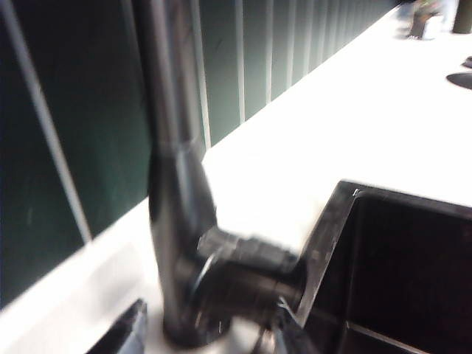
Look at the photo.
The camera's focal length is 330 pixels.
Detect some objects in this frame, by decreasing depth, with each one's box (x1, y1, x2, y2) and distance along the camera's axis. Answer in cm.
- black sink: [305, 182, 472, 354], 39.7 cm
- black faucet: [133, 0, 316, 354], 17.9 cm

